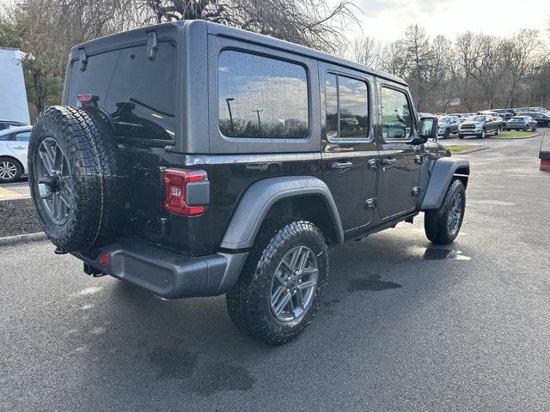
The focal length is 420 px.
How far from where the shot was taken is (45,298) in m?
3.78

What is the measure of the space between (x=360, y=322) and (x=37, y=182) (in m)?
2.69

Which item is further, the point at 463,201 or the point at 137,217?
the point at 463,201

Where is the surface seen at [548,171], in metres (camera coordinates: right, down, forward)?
(9.05, -1.15, 13.95)

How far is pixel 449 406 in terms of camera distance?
241 centimetres

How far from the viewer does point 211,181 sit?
2.49 metres

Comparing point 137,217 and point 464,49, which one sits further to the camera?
point 464,49

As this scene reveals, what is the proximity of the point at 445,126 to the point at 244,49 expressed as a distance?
32.1 meters

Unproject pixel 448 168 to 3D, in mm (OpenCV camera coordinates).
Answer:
(2117, -457, 5156)

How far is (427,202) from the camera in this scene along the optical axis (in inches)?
198

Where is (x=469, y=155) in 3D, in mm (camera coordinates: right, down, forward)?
(9149, -2363, 19828)

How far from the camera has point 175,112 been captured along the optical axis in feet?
8.07

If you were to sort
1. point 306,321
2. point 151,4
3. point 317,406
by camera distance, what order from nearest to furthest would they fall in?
1. point 317,406
2. point 306,321
3. point 151,4

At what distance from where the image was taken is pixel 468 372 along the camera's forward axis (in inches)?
107

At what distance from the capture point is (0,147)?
1002 cm

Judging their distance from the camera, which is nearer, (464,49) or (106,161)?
(106,161)

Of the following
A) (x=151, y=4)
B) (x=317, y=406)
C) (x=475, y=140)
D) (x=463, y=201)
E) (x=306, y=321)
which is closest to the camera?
(x=317, y=406)

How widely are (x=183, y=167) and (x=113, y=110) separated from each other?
858 mm

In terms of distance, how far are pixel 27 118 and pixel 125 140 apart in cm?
2278

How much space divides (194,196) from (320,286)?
135 cm

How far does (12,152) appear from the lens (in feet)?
33.2

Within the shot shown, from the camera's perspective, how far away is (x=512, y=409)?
2.38 metres

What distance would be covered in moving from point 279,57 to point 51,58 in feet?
33.5
